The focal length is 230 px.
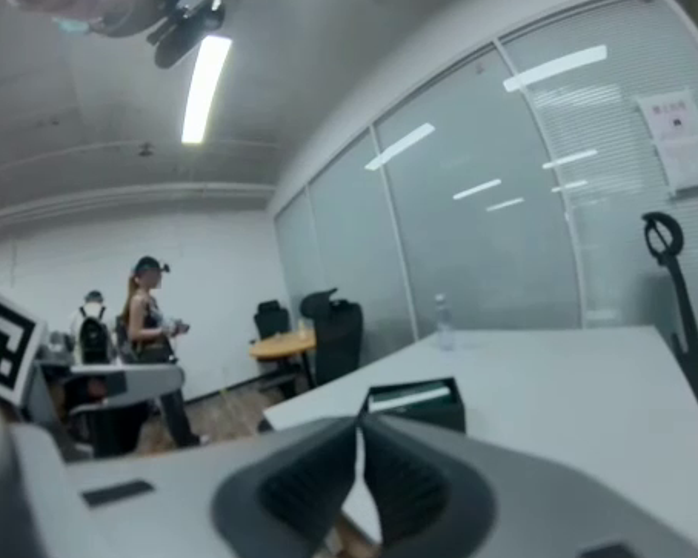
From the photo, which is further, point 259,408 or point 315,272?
point 315,272

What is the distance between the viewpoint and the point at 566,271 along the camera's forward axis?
0.882 m

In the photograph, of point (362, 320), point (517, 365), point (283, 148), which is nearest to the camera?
point (517, 365)

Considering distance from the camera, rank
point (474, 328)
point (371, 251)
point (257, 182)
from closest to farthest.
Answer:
point (474, 328)
point (371, 251)
point (257, 182)

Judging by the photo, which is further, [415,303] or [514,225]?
[415,303]

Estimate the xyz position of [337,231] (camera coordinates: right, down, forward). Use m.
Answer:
(-0.117, -0.483, 2.332)

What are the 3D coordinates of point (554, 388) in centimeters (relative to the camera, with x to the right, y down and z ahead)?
(49.4, 25.2, 40.1)

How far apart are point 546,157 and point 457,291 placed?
921 millimetres

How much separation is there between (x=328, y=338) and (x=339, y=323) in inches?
5.57

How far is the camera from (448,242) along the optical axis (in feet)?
4.627

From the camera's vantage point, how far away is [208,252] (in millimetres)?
3122

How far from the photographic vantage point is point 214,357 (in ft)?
9.411

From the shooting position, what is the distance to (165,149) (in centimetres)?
240.3

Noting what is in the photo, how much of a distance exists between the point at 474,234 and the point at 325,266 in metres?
1.653

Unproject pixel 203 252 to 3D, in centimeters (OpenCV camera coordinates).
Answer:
(-210.0, -41.1, 308.2)

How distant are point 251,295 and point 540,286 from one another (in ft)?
11.244

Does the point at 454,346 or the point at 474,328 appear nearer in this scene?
the point at 454,346

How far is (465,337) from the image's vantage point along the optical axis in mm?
982

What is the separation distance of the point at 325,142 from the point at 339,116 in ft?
1.052

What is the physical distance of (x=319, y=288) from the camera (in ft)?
9.003

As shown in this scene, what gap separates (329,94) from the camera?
2200mm

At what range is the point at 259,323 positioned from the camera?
3.168 metres

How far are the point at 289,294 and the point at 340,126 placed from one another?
234.5 centimetres
